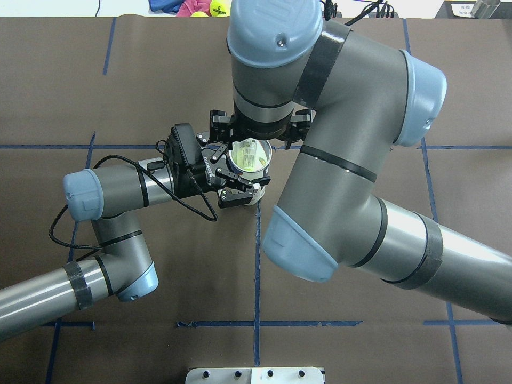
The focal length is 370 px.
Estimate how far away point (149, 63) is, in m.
0.98
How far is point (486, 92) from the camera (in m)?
0.96
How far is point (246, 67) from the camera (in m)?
0.33
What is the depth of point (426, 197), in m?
0.85
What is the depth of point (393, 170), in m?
0.88
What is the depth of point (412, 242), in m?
0.35
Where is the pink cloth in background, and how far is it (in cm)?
(189, 7), 115.8 cm
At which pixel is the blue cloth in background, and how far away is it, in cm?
(156, 6), 117.5 cm
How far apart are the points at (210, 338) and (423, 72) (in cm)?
63.2
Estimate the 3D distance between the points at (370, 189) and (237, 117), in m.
0.21
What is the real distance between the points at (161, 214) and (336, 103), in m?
0.61
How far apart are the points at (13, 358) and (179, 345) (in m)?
0.32
